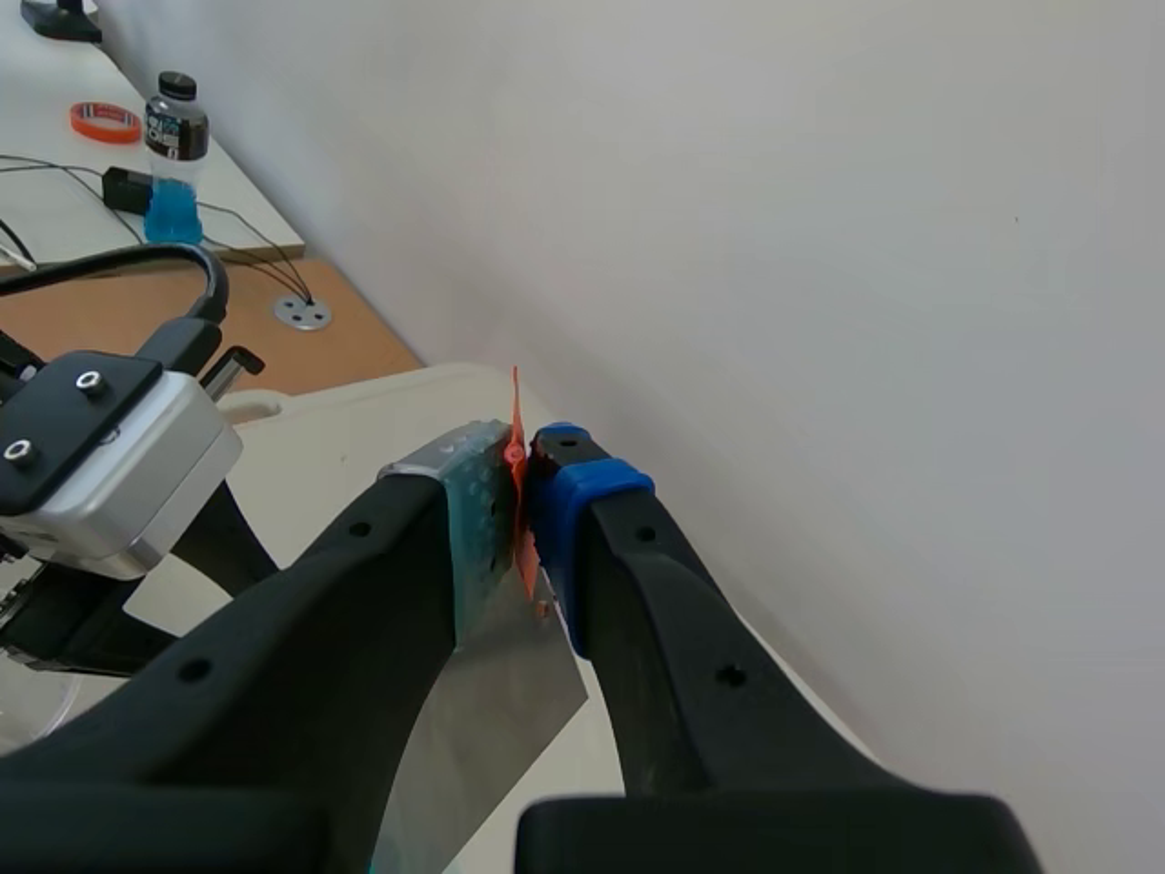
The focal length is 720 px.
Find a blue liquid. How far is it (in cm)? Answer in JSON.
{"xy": [172, 219], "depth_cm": 92.0}
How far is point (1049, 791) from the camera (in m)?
0.595
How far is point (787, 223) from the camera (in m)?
0.604
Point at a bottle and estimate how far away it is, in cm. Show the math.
Pixel: (175, 119)
Edges: (149, 156), (203, 157)
Apparent size = sqrt((203 - 149)^2 + (157 - 156)^2) = 54 px
Real size: about 6.4 cm
Distance from the camera = focal length * real size / apparent size = 720 * 6.4 / 54 = 85.3 cm
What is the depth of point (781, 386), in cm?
65.1
